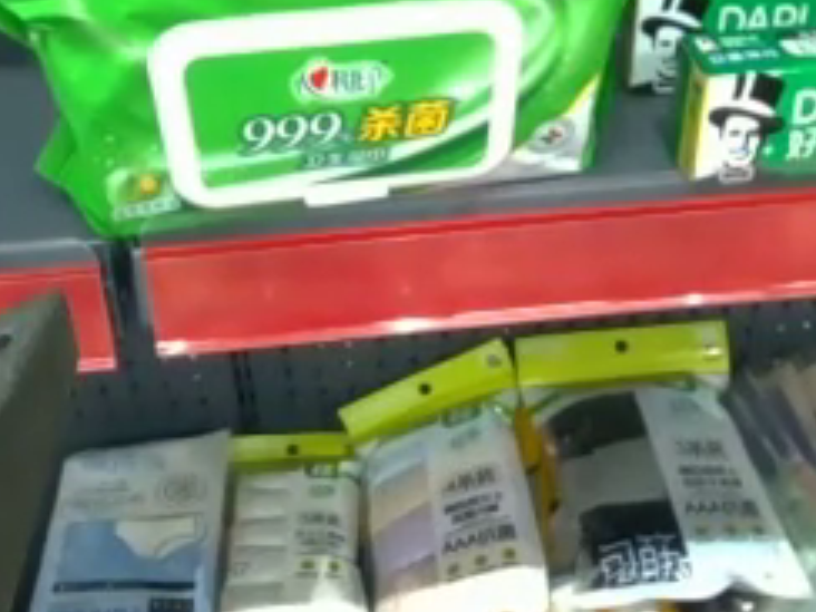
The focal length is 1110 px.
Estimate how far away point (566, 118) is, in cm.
37.4
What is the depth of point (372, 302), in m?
0.389
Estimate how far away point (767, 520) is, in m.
0.712
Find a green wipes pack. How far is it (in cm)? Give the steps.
Pixel: (316, 38)
Edge pixels: (48, 72), (622, 0)
Span in the image = √((622 - 48)² + (72 - 0)²) = 578 px
True span ≈ 17.5 cm
Depth = focal length × true span / span in the image = 1110 × 17.5 / 578 = 33.6 cm
